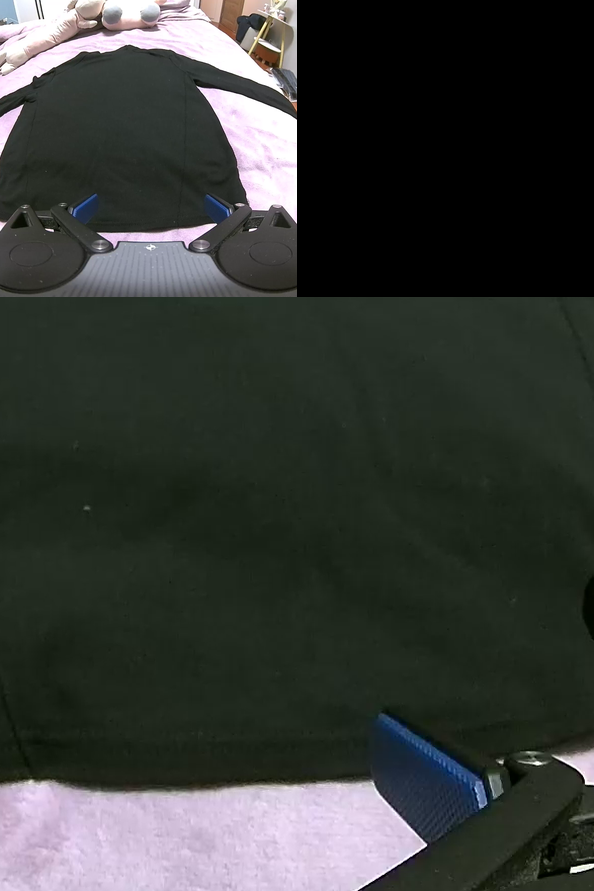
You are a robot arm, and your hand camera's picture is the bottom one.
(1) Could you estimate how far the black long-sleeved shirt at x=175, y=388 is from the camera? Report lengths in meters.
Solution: Roughly 0.27 meters.
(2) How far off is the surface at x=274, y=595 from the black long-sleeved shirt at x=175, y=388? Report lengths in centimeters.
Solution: Roughly 9 centimeters.
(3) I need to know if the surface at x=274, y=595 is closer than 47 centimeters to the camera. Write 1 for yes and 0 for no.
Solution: 1
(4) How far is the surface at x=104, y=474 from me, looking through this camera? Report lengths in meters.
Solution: Roughly 0.24 meters.
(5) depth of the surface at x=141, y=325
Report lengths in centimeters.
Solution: Roughly 28 centimeters.
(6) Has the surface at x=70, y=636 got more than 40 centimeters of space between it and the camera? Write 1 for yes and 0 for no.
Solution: 0
